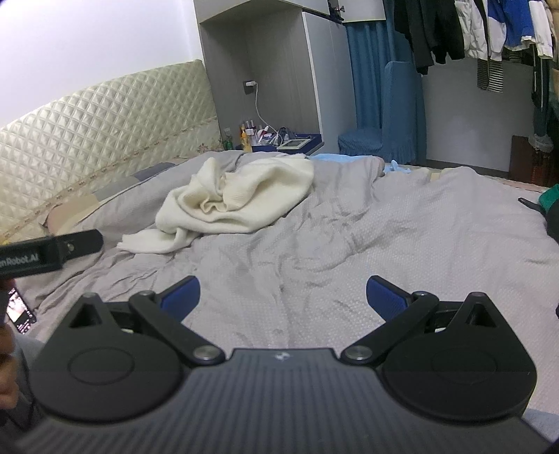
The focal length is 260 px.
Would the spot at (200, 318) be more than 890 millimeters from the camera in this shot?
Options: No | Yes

No

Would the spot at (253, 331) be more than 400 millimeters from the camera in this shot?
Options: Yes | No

No

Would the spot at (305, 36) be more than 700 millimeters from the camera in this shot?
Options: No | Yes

Yes

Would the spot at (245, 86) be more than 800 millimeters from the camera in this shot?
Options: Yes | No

Yes

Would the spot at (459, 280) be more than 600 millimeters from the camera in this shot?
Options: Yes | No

No

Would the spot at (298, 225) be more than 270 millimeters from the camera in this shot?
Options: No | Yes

Yes

